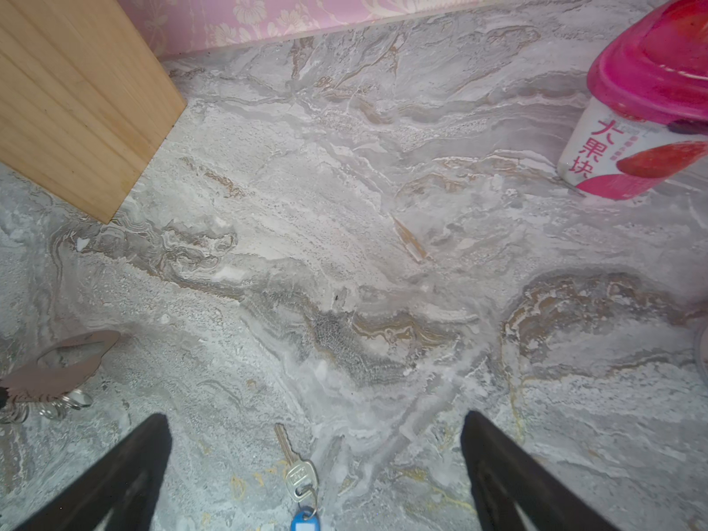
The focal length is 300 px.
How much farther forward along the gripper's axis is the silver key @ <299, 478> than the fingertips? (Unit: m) 0.075m
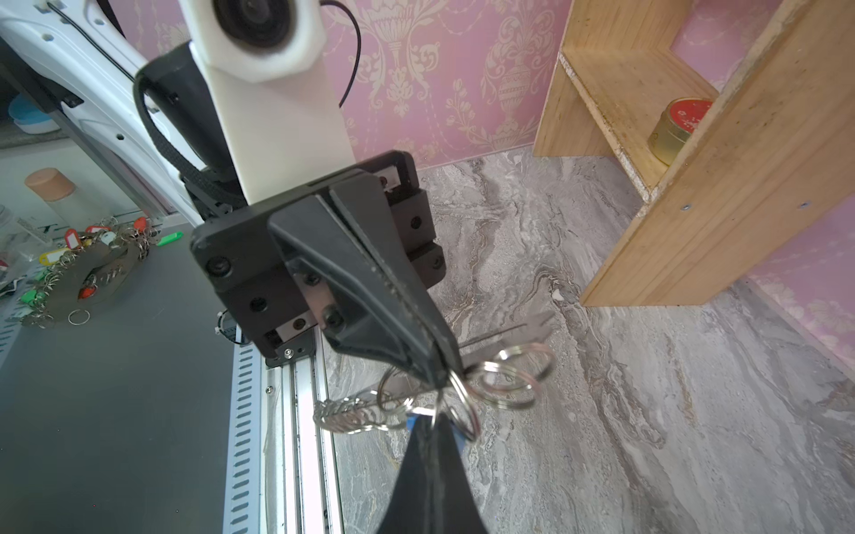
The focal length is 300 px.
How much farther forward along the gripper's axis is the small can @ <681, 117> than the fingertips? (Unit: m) 0.316m
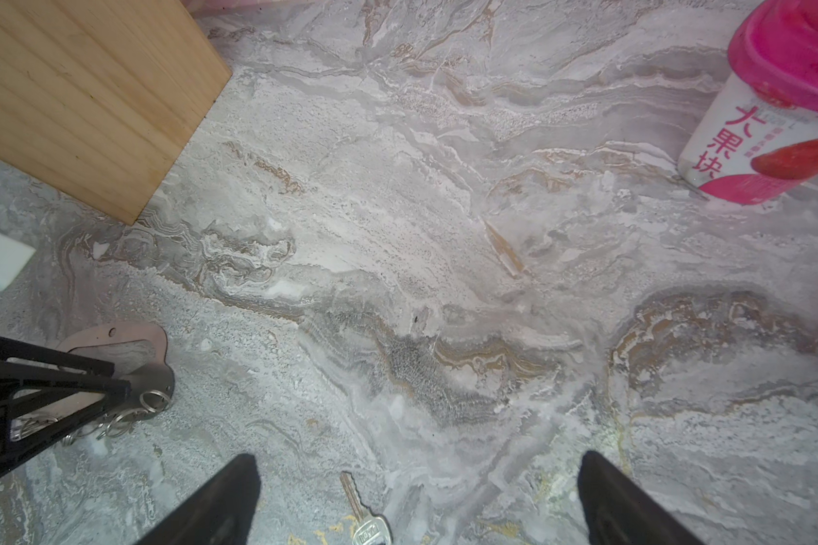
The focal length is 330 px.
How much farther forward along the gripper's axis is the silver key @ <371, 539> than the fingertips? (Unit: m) 0.060m
